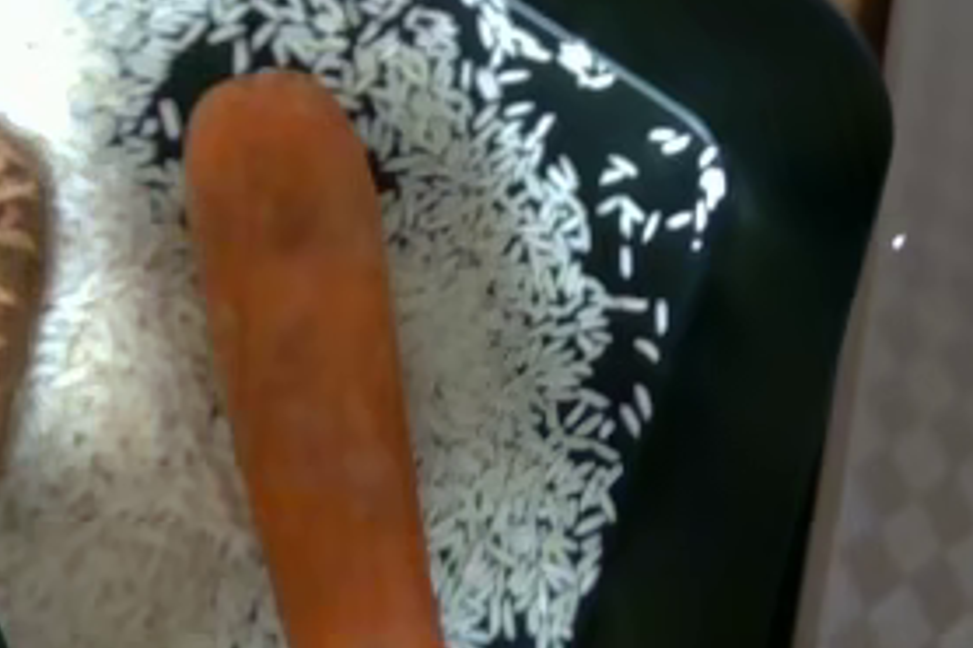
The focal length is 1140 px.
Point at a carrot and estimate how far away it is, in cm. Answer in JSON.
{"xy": [281, 204], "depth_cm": 16.8}
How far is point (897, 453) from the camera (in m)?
0.242
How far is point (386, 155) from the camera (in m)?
0.210
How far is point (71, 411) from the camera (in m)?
0.171
